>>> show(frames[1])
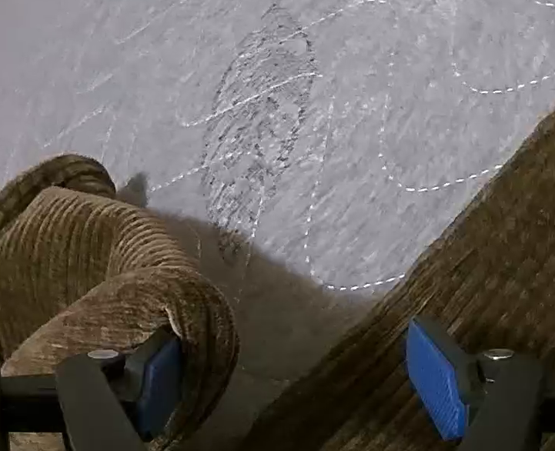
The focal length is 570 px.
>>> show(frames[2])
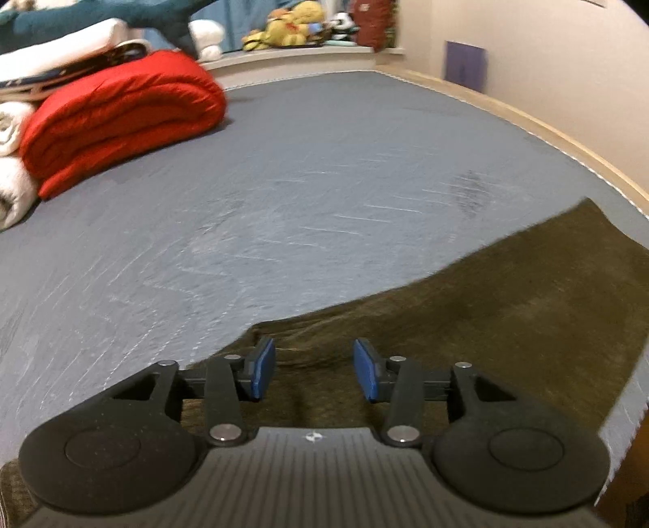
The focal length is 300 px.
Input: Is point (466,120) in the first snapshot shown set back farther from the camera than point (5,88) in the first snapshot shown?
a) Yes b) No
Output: b) No
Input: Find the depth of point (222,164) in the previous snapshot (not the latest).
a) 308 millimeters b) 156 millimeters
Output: a) 308 millimeters
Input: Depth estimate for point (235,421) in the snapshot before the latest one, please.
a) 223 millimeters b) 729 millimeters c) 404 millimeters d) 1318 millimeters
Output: a) 223 millimeters
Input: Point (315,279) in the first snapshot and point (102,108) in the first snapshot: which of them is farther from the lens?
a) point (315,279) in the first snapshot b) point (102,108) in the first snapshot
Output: b) point (102,108) in the first snapshot
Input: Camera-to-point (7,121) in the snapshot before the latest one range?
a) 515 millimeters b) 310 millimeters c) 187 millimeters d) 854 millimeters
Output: a) 515 millimeters
